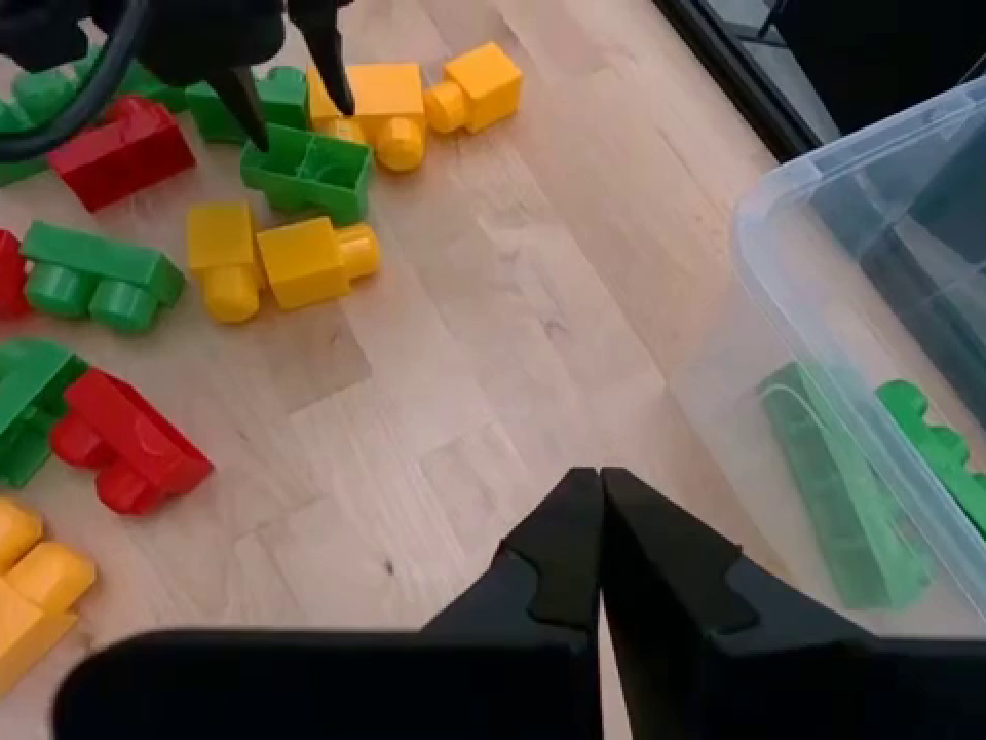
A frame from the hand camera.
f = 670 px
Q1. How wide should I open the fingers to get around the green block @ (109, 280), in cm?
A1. 3.8 centimetres

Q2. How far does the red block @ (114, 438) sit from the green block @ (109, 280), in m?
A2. 0.082 metres

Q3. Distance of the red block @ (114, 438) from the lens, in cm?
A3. 28.9 centimetres

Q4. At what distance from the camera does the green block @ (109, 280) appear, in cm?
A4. 31.9 centimetres

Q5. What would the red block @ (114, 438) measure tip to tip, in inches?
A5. 2.6 inches

